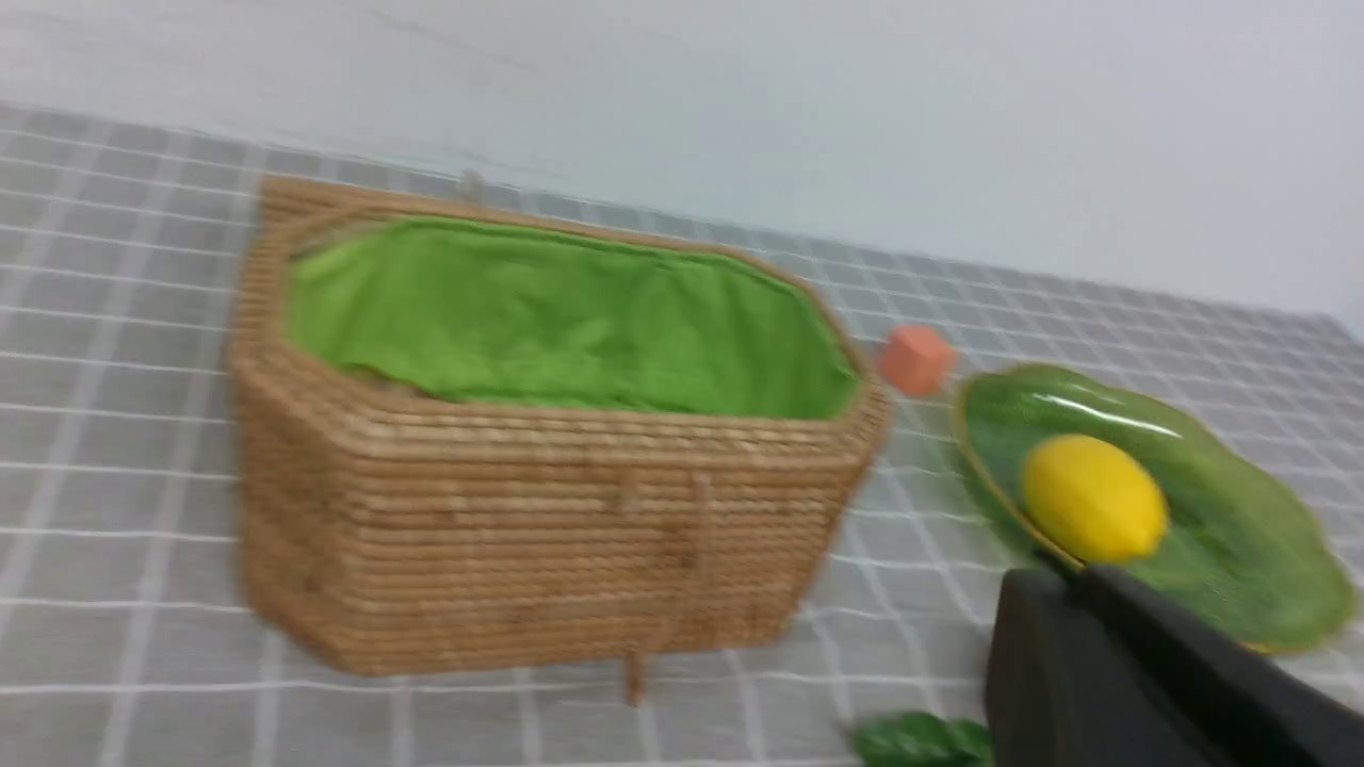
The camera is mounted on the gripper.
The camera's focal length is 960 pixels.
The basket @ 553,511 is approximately 24 cm in width.
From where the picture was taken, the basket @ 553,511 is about 37 cm away.
